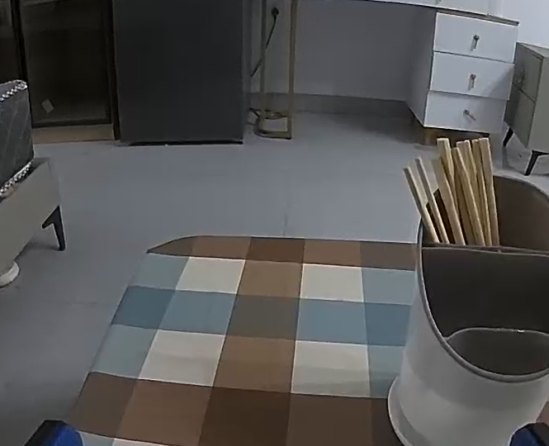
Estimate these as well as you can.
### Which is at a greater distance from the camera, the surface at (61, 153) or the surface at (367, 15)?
The surface at (367, 15) is deeper.

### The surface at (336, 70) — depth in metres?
I'd say 2.31 m.

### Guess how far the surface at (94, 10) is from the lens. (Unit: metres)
Its depth is about 1.75 m.

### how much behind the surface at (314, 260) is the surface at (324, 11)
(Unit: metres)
Looks like 1.62 m.

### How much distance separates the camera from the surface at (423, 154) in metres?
That's 1.92 m.

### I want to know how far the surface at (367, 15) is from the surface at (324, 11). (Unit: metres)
That's roughly 0.19 m.

